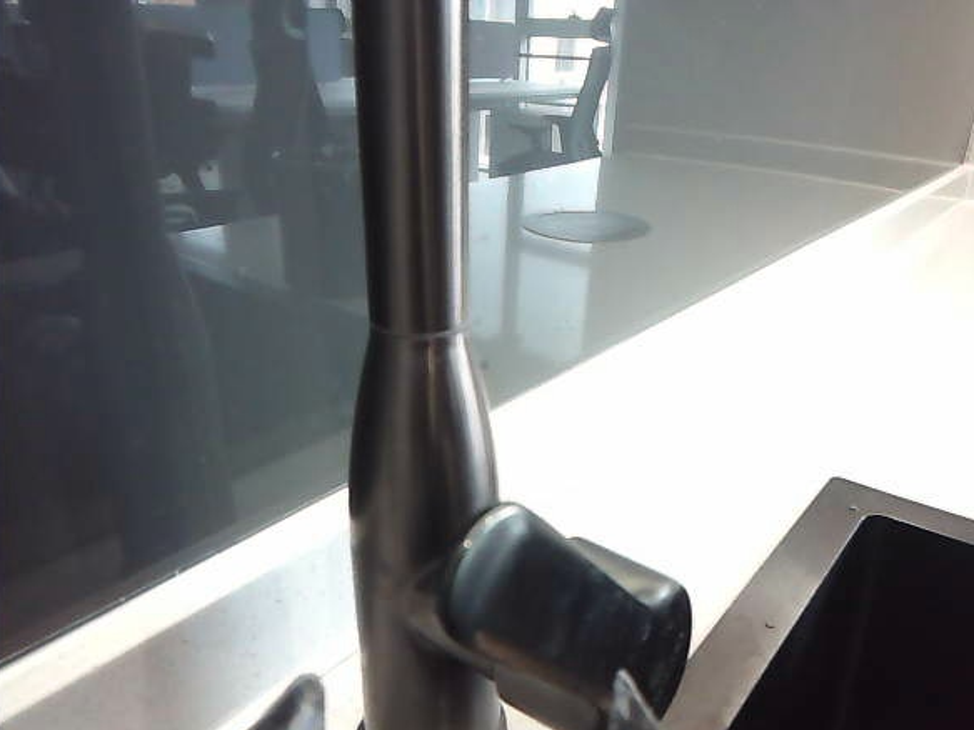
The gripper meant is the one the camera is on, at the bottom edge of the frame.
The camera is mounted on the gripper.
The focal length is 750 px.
Verify: TCP axis passes within 1 centimeter of the faucet at pixel 417,417.
A) No
B) Yes
A
Robot, how far forward along the tool axis is the faucet at pixel 417,417 from your fingertips?
A) 13.1 centimeters
B) 9.1 centimeters
C) 18.6 centimeters
D) 6.4 centimeters
B
